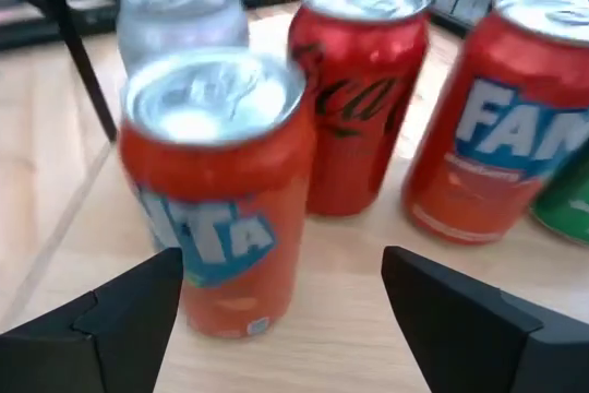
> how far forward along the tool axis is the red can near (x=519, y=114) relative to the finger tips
Approximately 51mm.
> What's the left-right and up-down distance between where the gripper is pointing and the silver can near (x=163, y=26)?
Left 50mm, up 72mm.
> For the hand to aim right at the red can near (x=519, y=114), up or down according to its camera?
Up.
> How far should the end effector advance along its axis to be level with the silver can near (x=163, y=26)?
Approximately 73mm.
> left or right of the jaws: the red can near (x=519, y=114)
Right.
